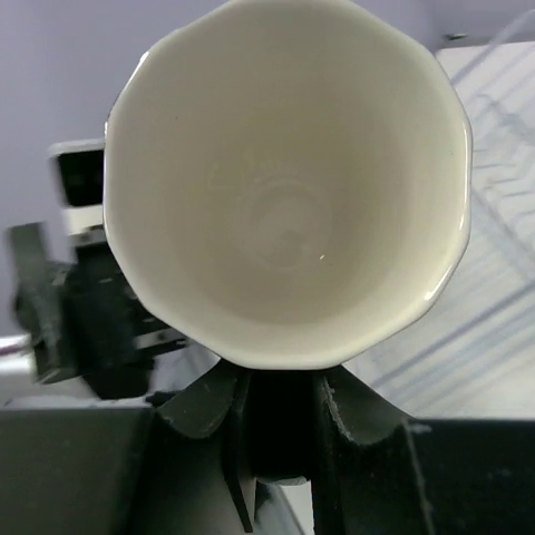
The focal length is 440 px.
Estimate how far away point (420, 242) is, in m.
0.104
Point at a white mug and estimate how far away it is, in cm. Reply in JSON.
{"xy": [289, 142], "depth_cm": 12.3}
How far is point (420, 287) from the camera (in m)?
0.097
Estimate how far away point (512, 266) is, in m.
0.475
